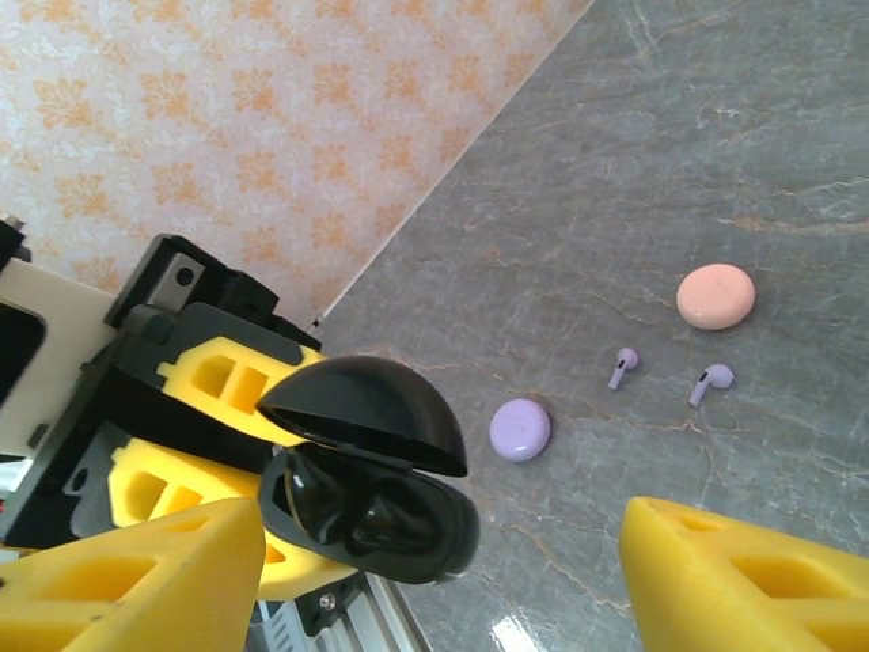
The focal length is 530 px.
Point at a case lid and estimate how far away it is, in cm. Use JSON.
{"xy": [367, 406], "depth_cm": 9.8}
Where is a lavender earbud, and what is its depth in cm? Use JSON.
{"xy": [720, 376], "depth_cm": 34.3}
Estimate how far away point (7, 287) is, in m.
0.136
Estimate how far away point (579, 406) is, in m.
0.407
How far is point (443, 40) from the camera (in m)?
0.696
